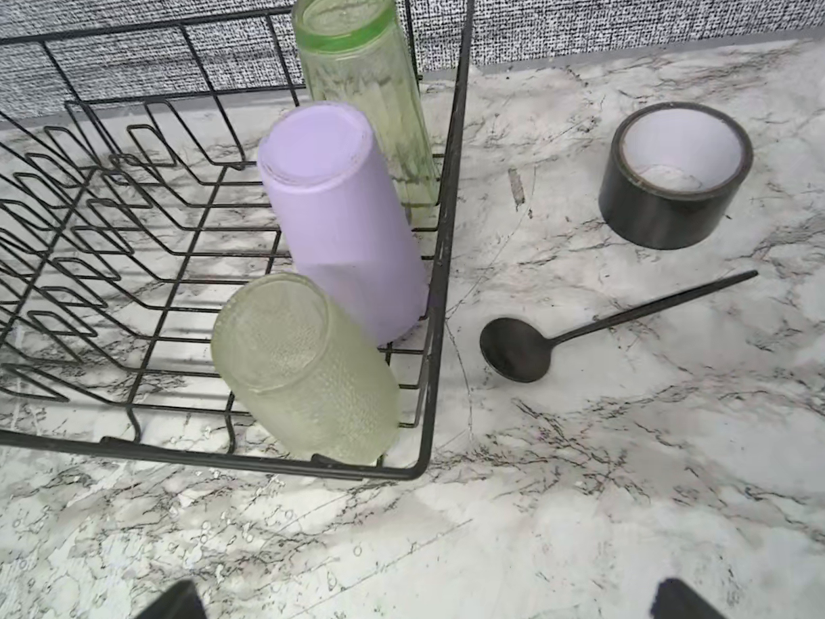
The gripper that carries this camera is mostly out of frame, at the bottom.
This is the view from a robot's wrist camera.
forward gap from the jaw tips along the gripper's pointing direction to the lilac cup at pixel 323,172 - 16.8 centimeters
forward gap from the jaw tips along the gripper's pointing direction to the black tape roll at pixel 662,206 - 26.3 centimeters
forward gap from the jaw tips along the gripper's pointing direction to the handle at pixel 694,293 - 24.9 centimeters
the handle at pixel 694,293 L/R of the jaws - Right
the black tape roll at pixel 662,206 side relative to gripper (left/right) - Right
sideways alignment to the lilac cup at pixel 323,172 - Left: 5.1 centimeters
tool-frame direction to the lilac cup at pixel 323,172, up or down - Up
